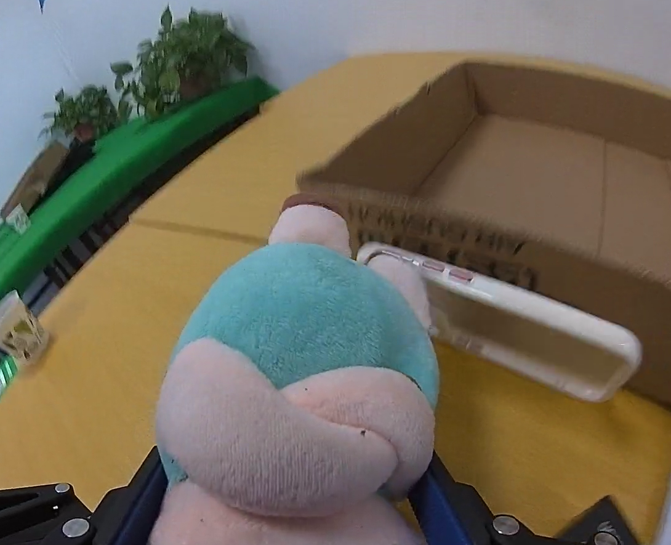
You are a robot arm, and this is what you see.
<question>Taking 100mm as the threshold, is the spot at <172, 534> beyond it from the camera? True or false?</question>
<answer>False.</answer>
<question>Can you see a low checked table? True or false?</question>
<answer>False.</answer>
